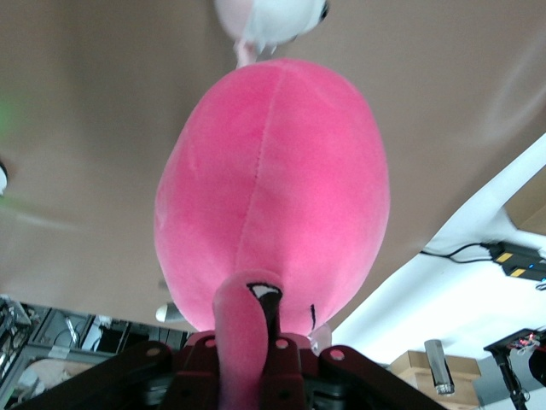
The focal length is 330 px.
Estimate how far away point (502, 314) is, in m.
1.027
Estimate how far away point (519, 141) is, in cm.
56.6
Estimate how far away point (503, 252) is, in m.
0.785
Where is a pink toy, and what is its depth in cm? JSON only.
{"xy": [271, 201], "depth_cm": 14.4}
